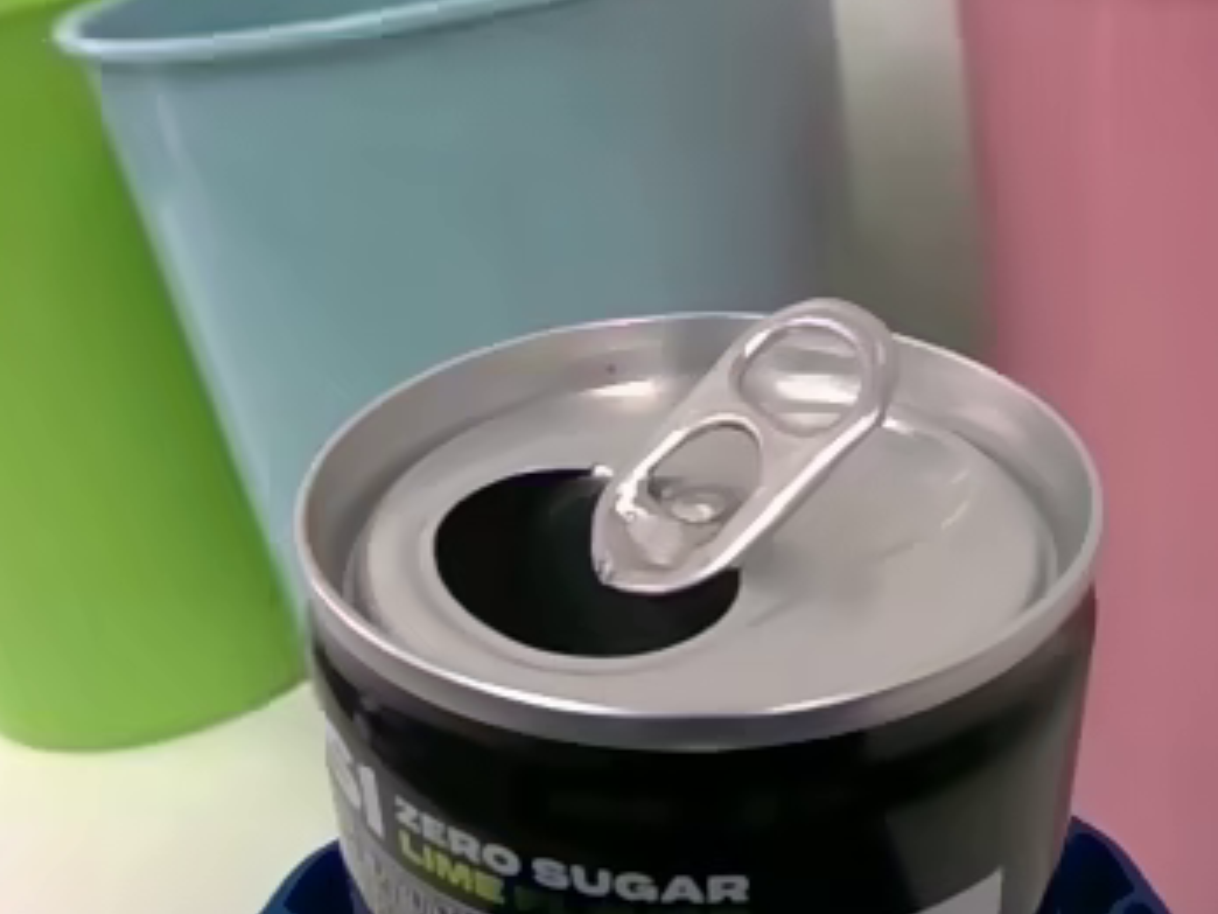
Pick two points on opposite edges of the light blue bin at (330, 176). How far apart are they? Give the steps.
Physical size ≈ 14.1 cm
Opposite edges: (181, 303), (832, 28)
Apparent size = √((832 − 181)² + (303 − 28)²) = 707 px
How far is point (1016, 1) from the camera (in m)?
0.206
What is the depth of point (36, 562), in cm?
39.2
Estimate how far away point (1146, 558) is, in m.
0.232
